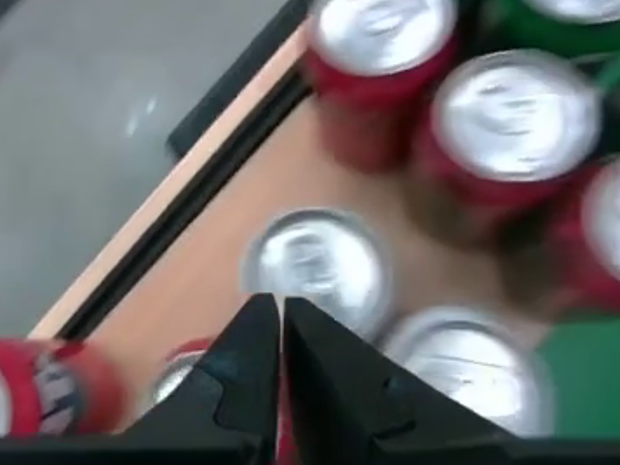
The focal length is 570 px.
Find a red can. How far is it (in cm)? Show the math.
Position in the image: (507, 134)
Opposite edges: (440, 88), (549, 197)
Size in the image = sqrt((549 - 440)^2 + (197 - 88)^2) = 154 px
True size: about 5.9 cm
Distance from the camera = focal length * true size / size in the image = 570 * 5.9 / 154 = 21.8 cm
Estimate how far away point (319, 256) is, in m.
0.216
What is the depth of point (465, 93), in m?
0.217
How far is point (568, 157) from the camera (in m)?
0.205
